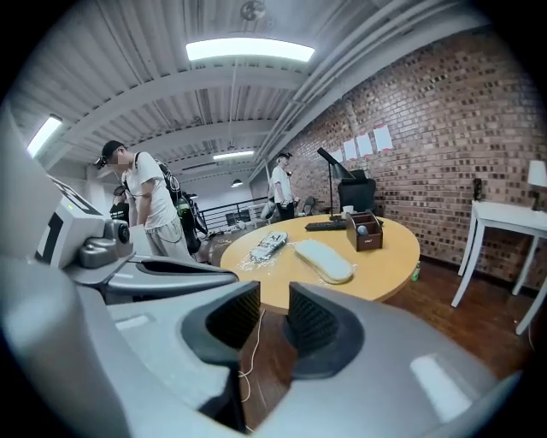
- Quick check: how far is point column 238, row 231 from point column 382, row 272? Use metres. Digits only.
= 4.341
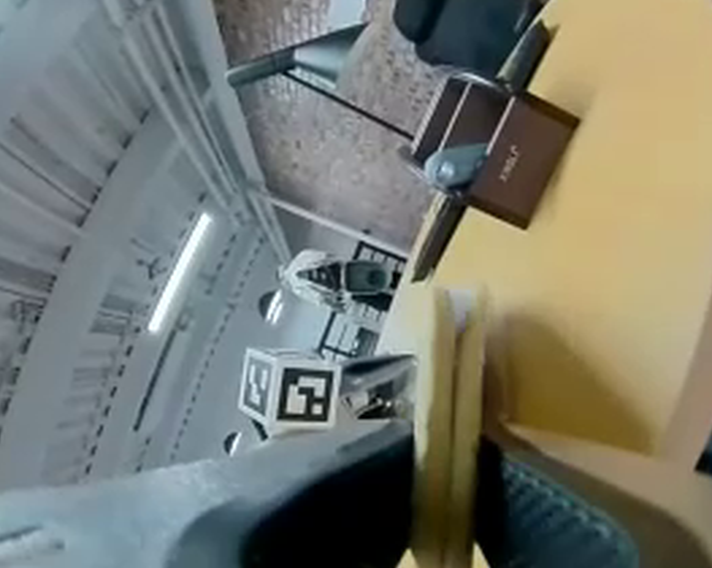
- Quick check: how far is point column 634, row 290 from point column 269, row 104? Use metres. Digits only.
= 3.557
